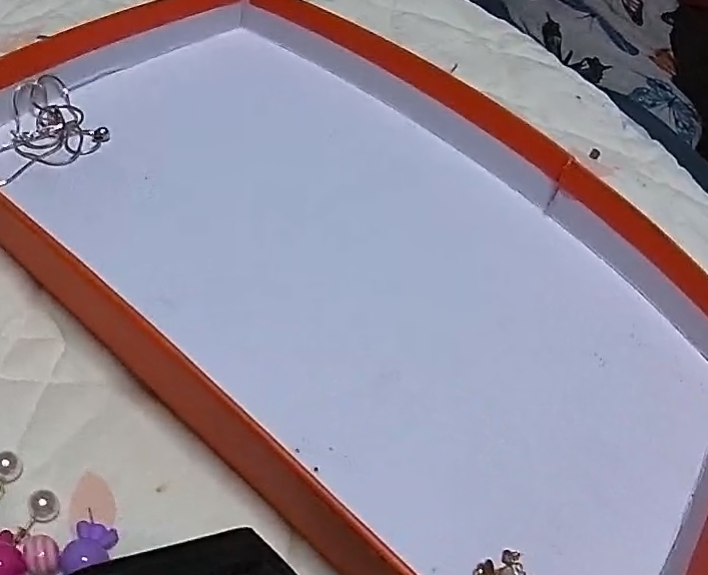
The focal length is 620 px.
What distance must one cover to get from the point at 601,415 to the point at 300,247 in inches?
4.60

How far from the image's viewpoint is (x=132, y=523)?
0.132 meters

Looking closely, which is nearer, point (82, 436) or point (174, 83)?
point (82, 436)

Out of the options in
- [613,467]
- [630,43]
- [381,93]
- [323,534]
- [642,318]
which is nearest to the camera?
[323,534]

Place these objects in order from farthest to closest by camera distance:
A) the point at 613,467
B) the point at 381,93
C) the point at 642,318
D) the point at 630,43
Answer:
the point at 630,43
the point at 381,93
the point at 642,318
the point at 613,467

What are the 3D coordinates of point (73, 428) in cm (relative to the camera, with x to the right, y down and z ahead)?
(-7.2, 3.6, 14.5)

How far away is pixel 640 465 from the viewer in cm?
19.1

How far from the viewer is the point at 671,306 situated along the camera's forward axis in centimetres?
24.2

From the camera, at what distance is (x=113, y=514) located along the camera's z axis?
13.2 centimetres

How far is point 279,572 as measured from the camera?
12.4cm

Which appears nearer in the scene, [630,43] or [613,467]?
[613,467]

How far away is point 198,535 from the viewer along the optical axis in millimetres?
135

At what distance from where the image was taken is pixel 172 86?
0.257 metres

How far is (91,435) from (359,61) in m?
0.215

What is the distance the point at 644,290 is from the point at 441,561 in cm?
16.0

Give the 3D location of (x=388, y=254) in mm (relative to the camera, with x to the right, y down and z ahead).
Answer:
(12, -11, 216)

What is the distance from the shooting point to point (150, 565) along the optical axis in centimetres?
10.4

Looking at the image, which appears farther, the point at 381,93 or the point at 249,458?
the point at 381,93

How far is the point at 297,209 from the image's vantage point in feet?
0.718

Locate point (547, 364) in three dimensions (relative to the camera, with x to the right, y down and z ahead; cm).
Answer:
(6.7, 2.3, 20.5)

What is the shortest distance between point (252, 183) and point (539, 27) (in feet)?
4.623

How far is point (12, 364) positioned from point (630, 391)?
20.8 centimetres

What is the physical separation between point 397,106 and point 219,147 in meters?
0.093
